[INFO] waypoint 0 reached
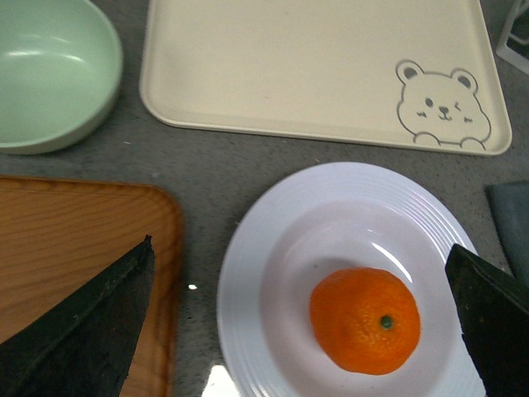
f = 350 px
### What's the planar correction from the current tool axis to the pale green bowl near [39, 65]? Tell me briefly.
Roughly 197 mm left and 14 mm up.

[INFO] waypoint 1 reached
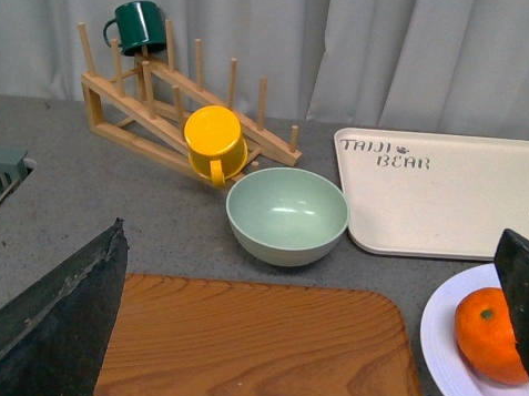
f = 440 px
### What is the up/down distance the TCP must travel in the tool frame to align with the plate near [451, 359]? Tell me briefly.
272 mm down in the tool frame.

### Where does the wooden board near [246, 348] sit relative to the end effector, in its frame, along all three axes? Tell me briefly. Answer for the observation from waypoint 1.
The fingertips need to go 27 mm left, 273 mm down and 178 mm forward.

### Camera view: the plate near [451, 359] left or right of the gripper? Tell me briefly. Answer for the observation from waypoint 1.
Right, as far as I can tell.

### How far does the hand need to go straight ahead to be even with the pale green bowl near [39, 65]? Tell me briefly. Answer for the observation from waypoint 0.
The pale green bowl near [39, 65] is 223 mm ahead.

